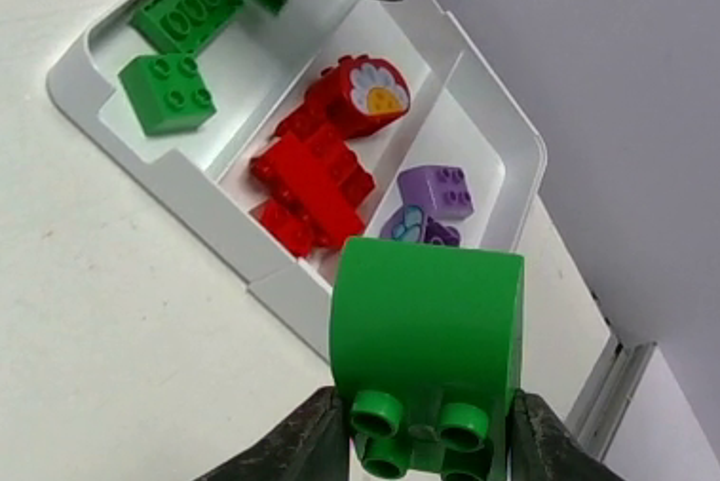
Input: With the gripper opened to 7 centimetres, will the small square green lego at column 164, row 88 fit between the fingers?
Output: Yes.
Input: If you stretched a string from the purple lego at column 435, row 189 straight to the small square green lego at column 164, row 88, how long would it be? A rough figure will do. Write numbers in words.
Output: Nineteen centimetres.
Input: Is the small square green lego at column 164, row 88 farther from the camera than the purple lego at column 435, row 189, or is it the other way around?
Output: The purple lego.
